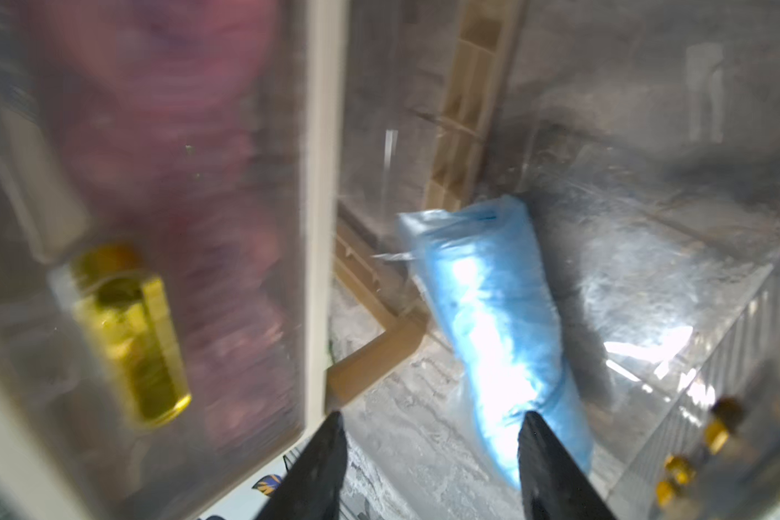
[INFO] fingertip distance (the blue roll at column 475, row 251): 0.05 m
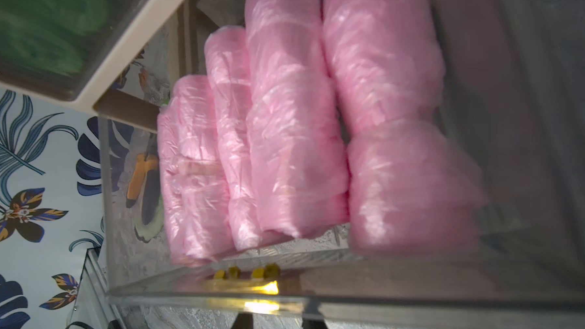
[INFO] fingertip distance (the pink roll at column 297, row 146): 0.07 m
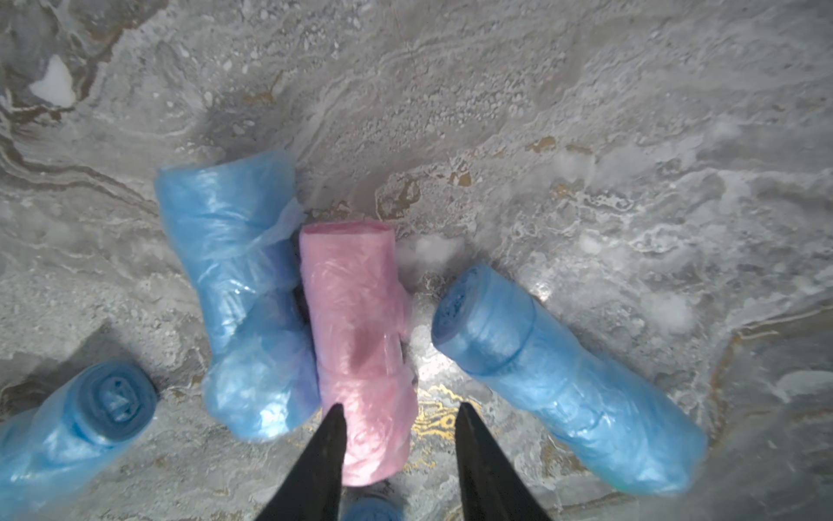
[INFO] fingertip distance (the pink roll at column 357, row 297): 0.04 m
